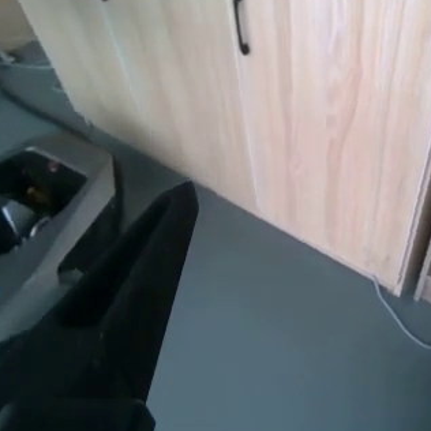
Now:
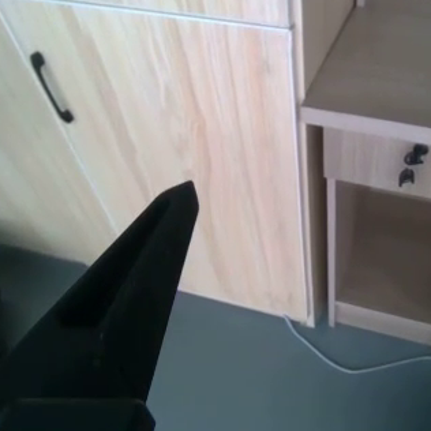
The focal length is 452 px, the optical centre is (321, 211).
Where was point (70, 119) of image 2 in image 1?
[246, 52]
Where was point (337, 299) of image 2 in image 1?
[429, 274]
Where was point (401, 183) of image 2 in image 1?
out of view
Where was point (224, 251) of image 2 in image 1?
[340, 200]
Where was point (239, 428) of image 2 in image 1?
[313, 363]
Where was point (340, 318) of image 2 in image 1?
[426, 294]
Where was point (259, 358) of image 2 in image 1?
[344, 309]
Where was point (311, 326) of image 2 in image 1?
[397, 295]
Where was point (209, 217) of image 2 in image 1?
[338, 163]
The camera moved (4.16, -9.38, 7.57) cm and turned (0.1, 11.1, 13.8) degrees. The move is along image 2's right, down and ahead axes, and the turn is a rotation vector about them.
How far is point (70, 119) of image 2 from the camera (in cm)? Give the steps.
Match in image 1: (246, 52)
Lens distortion: small
Without the rotation = (246, 52) rotated by (-0.1, -11.1, -13.8) degrees = (114, 78)
Disparity in x = 114 - 70 = 44 px
Pixels from centre = 114 - 321 = -207 px
Depth = (focal length · move right - pixels from centre · move ahead) / disparity = (452 · 4.16 - (-207) · 7.57) / 44 = (1880.32 - (-1566.99)) / 44 = 3447.31 / 44 = 78.3 cm
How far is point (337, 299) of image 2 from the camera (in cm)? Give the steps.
Match in image 1: (429, 274)
Lens distortion: small
Without the rotation = (429, 274) rotated by (-0.1, -11.1, -13.8) degrees = (352, 256)
Disparity in y = 256 - 299 = -43 px
Pixels from centre = 256 - 211 = 45 px
Depth = (focal length · move down - pixels from centre · move ahead) / disparity = (452 · (-9.38) - 45 · 7.57) / (-43) = (-4239.76 - 340.65) / (-43) = -4580.41 / (-43) = 106.5 cm
